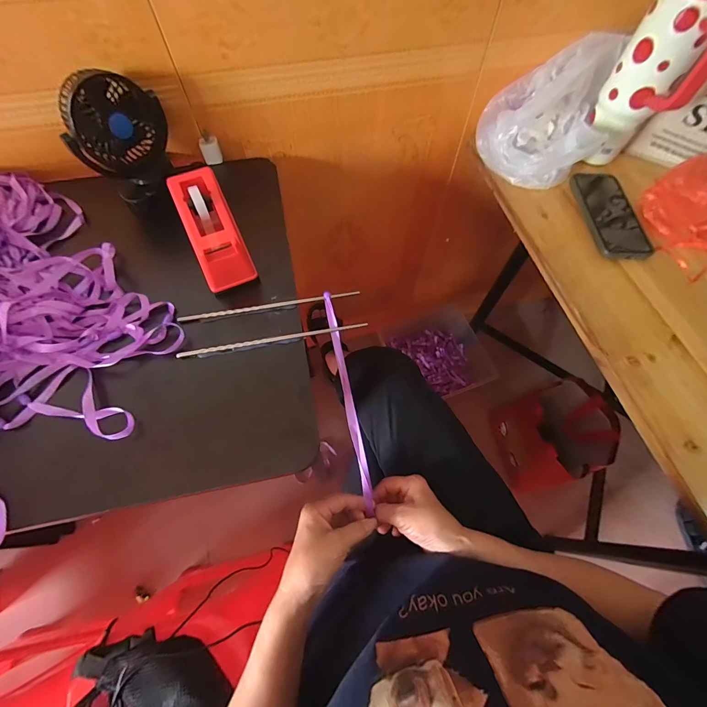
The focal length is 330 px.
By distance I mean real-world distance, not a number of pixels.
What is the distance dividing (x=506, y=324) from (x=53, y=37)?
1377 mm

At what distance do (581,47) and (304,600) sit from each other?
849mm

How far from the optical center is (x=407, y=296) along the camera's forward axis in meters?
1.088

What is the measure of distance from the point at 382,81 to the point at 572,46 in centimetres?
31.6

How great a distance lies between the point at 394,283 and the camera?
3.320 feet

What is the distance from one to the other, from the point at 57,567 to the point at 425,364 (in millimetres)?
1283

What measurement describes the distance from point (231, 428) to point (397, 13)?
58.3cm

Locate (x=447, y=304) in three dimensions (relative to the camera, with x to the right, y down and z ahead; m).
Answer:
(0.322, -0.169, 1.152)

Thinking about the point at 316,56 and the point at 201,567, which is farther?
the point at 201,567

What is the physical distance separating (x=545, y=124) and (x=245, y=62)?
476mm

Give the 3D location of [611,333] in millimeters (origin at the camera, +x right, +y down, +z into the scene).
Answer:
(330, -26, 428)

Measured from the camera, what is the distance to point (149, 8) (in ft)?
1.310

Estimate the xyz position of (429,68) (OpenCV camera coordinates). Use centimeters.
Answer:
(12.0, -44.9, 52.8)

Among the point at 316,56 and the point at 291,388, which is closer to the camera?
the point at 291,388

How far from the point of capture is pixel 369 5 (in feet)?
1.448

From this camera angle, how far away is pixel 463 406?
112.7 centimetres

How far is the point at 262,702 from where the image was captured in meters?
0.300

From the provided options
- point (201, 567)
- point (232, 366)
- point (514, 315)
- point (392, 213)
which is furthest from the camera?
point (514, 315)

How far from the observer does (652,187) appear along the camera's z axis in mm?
540

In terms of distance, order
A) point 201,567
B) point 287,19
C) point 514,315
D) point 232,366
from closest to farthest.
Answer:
point 232,366 < point 287,19 < point 201,567 < point 514,315

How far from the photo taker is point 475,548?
0.367 meters

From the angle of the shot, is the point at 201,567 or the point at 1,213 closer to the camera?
the point at 1,213

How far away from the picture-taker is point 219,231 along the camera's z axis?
38.8 centimetres
